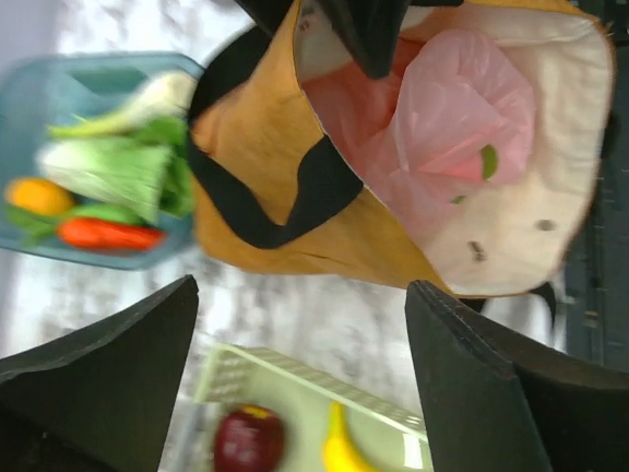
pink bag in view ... Yep
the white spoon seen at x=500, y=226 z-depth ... No white spoon in this image
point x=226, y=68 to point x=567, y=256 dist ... 34.4 centimetres
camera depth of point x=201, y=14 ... 59.5 centimetres
